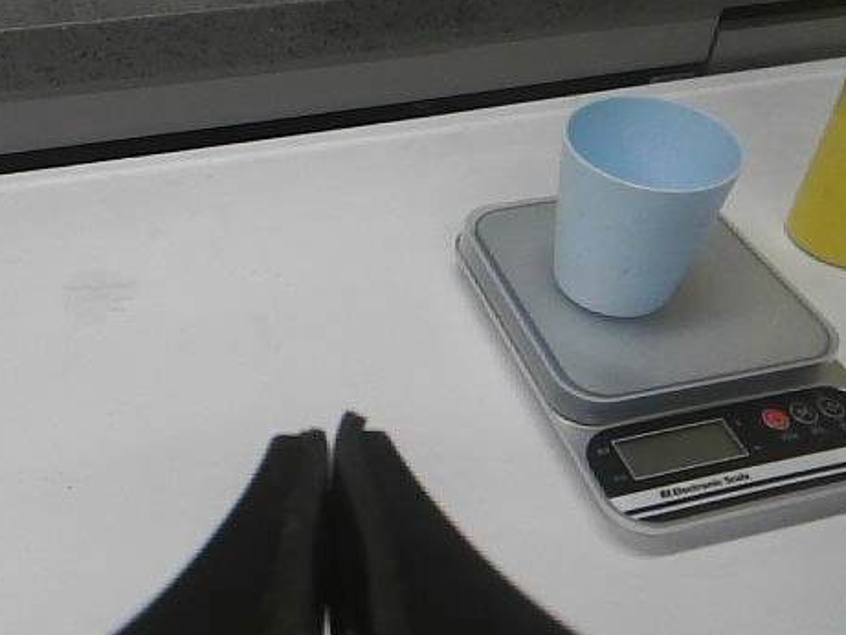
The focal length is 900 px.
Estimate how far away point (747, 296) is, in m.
0.445
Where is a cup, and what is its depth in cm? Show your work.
Pixel: (650, 167)
Edge pixels: (625, 316), (661, 100)
Apparent size = sqrt((661 - 625)**2 + (316 - 100)**2) = 219 px
True size ~ 10.1 cm
Distance from the camera = focal length * true size / apparent size = 900 * 10.1 / 219 = 41.5 cm
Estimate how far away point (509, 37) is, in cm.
61.5
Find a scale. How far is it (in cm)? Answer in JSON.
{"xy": [707, 412], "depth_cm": 40.8}
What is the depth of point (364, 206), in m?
0.557
